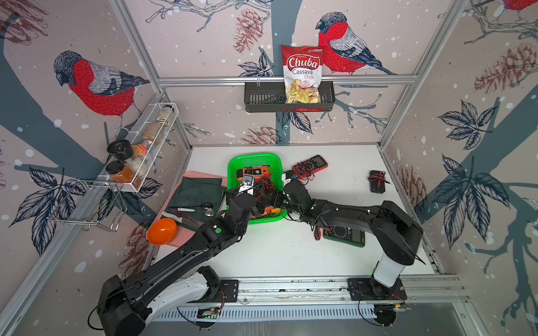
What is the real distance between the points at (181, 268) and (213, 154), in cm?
78.9
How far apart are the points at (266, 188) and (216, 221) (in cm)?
42.0
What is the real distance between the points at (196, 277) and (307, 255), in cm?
42.8
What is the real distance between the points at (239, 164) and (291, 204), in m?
0.445
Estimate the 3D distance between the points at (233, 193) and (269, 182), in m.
0.315
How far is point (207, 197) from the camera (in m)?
1.001
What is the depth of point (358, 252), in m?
0.839
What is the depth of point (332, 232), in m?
0.864
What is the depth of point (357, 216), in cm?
53.1
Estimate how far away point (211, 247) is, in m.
0.501
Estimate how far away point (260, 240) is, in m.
0.884
